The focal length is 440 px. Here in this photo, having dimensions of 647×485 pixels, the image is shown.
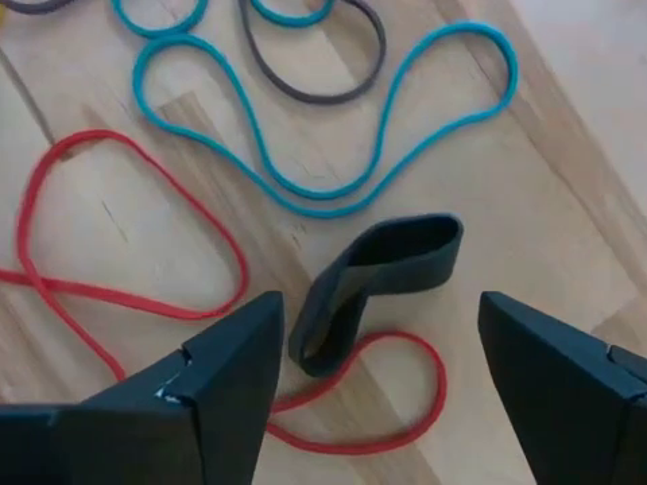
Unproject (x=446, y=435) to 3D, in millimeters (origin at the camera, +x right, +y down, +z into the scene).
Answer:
(36, 56, 125)

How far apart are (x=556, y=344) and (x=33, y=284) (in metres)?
0.135

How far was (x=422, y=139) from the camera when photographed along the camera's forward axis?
0.132 metres

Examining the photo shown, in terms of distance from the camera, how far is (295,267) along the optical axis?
0.423 ft

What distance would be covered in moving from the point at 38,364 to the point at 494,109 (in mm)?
152

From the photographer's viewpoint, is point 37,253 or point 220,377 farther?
point 37,253

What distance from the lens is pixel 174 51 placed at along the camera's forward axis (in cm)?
13.4

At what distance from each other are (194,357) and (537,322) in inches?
2.57

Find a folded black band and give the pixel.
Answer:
(374, 276)

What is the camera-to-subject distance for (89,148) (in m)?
0.132

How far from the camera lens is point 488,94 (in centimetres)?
13.3

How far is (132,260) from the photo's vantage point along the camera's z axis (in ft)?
0.424

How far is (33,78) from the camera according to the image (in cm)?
13.4

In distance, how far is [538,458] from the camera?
3.17 inches

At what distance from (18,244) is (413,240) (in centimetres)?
11.1

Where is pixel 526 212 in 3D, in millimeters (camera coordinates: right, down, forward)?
(62, -9, 130)
